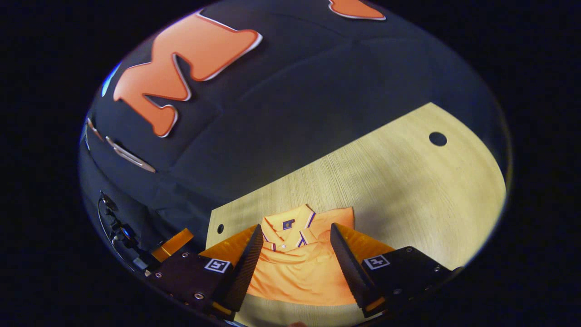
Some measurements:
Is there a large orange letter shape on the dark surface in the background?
Yes, a large orange letter shape is visible there.

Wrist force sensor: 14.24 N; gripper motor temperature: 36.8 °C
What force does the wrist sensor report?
14.24 N

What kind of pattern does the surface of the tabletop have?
The tabletop has a light wood-grain pattern.

What's the camera depth reading for the table at (x=408, y=190)? A rough figure will do.
23 cm.

How far from the camera would you say point (x=275, y=121) is? A rough figure will do.
About 32 cm from the camera.

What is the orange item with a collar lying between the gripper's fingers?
It is a polo-style shirt.

